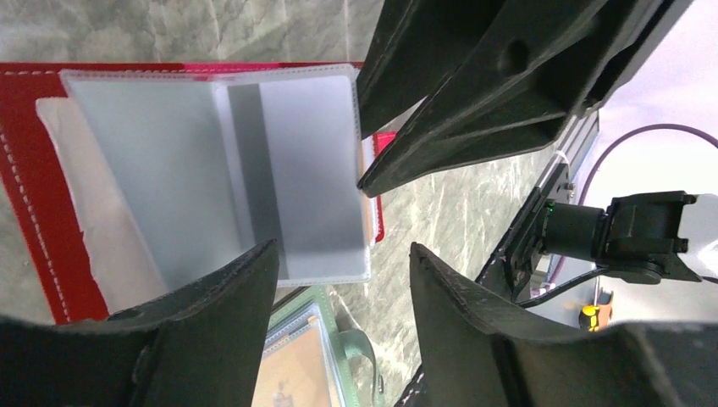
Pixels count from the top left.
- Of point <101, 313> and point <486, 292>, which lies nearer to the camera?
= point <486, 292>
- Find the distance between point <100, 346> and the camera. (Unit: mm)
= 47
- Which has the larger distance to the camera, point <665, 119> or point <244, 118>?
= point <665, 119>
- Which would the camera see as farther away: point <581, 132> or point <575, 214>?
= point <581, 132>
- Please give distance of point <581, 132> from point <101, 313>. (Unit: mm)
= 621
